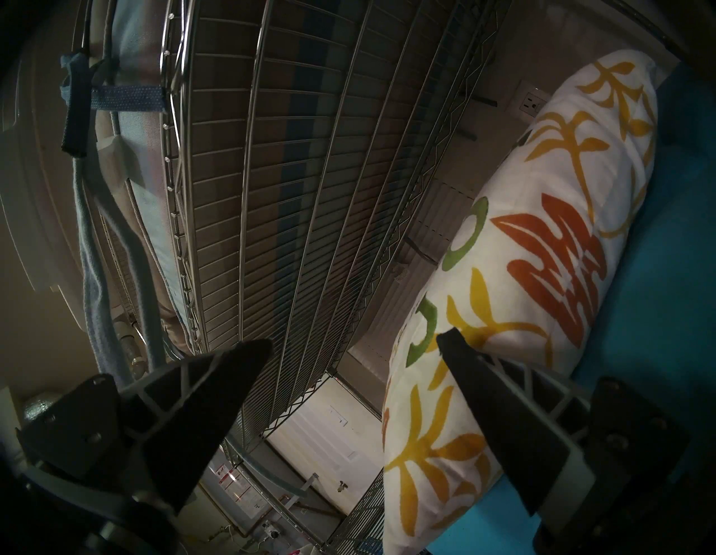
What's the depth of pixel (482, 467) in this frame? Reply in plain English.
Answer:
110 mm or so.
For this image, determine the depth of pixel (557, 269). Reply in plain English.
Answer:
122 mm from the camera.
Need to know the nearer one: pixel (463, 180) or pixel (251, 326). Reply in plain English.
Answer:
Pixel (251, 326) is in front.
How far does pixel (546, 46) lie from the point of view of this shot? Reply in plain English.
Answer:
Approximately 363 mm.
I want the one farther from the camera, pixel (351, 437) or pixel (328, 84). Reply in plain English.
Answer:
It would be pixel (351, 437).
